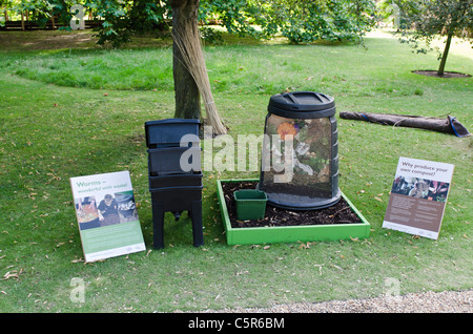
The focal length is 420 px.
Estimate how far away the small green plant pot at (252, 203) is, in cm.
376.4
